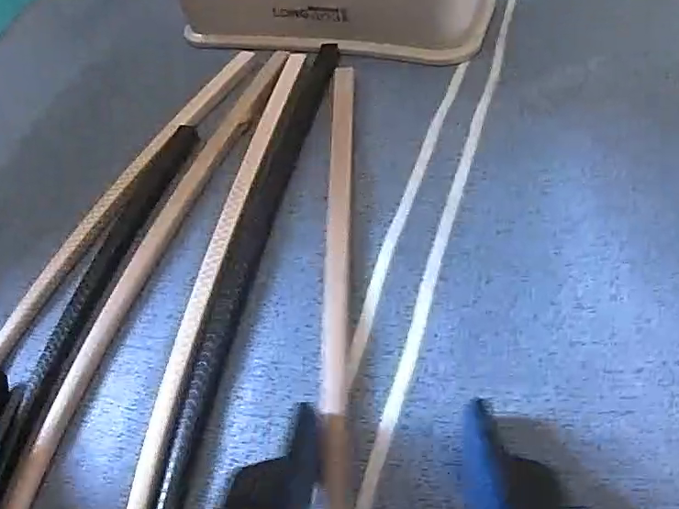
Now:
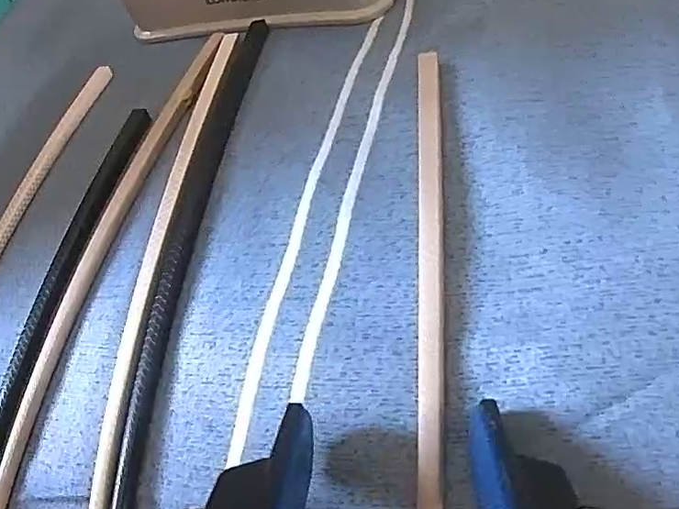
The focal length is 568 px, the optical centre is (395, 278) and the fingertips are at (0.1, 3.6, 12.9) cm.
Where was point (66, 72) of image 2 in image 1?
[106, 64]
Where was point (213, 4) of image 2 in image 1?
[280, 17]
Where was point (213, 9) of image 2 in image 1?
[279, 23]
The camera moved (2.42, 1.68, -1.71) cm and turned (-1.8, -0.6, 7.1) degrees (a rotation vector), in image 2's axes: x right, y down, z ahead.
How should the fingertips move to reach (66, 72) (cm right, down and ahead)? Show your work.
In image 1: (106, 64)
Lens distortion: too large to triangulate
Estimated depth ≈ 24.3 cm
Right of the camera ≈ -17.0 cm
Down from the camera ≈ -10.6 cm
Offset = (right, down, depth) − fingertips = (-17.0, -10.6, 24.3) − (0.1, 3.6, 12.9) = (-17.1, -14.2, 11.4) cm
If I closed now, would that point be between the fingertips? no
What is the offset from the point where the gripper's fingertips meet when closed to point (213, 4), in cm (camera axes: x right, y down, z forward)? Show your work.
In image 1: (280, 17)
Lens distortion: too large to triangulate
Estimated depth ≈ 22.3 cm
Right of the camera ≈ -8.2 cm
Down from the camera ≈ -12.3 cm
Offset = (right, down, depth) − fingertips = (-8.2, -12.3, 22.3) − (0.1, 3.6, 12.9) = (-8.3, -15.9, 9.4) cm
If I closed now, would that point be between the fingertips? no
